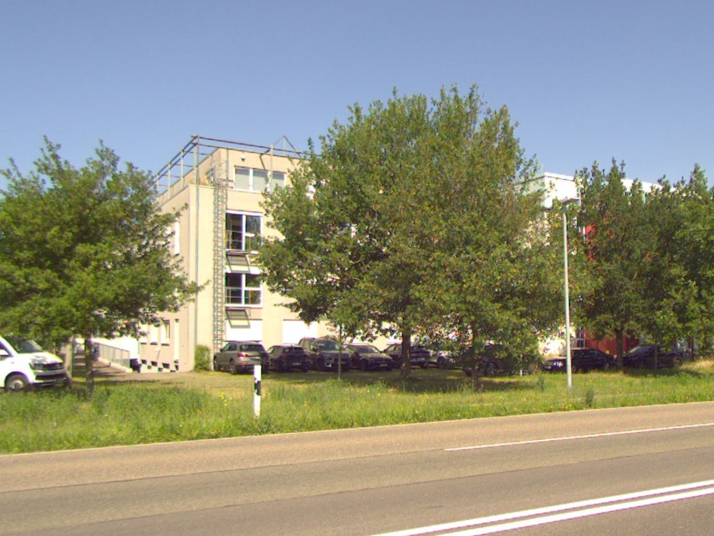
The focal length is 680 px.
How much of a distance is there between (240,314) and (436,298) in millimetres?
24447

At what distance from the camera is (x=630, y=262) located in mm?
33402

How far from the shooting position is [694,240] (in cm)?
3113

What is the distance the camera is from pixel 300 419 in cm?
1133

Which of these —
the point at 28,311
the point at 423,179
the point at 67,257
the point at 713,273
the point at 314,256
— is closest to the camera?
the point at 28,311

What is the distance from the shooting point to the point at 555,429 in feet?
32.9

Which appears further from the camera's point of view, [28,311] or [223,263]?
[223,263]

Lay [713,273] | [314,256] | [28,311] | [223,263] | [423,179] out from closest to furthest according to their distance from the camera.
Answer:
[28,311]
[423,179]
[314,256]
[713,273]
[223,263]

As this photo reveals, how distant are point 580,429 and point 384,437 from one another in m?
3.02

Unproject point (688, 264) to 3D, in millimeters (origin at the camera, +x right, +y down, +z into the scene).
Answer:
(15487, -167, 30884)

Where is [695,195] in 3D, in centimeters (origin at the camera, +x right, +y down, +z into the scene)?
(1613, -333, 3169)

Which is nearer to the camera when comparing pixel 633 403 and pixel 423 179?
pixel 633 403

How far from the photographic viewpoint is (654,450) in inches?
311

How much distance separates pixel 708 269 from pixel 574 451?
80.9ft

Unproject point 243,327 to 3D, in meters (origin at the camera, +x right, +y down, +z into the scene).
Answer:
(-6.92, 3.57, 42.60)

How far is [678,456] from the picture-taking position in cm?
747

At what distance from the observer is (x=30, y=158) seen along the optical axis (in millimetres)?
18496

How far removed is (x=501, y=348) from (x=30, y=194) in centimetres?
1382

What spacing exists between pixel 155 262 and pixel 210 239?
22.0 meters

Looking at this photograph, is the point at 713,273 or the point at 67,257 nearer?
the point at 67,257

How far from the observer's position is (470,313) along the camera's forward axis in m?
20.5

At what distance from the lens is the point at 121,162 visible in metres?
19.1

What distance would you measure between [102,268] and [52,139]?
11.0 ft
